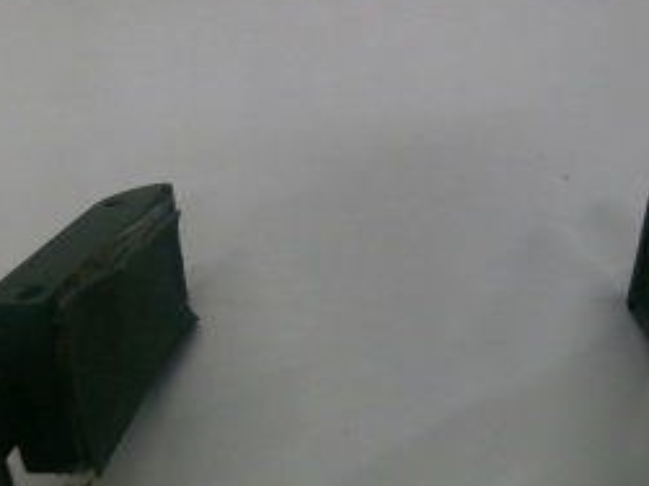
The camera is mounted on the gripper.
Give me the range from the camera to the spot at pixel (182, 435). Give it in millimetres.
Maybe 94 mm.
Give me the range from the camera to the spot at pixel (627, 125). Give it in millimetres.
Maybe 126 mm.
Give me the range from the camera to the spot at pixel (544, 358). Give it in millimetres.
Maybe 97 mm.
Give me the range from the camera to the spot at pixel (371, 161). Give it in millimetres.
Maybe 123 mm.
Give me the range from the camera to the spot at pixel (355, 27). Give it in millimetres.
Maybe 148 mm.
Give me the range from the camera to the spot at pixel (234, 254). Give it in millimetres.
Maybe 112 mm.
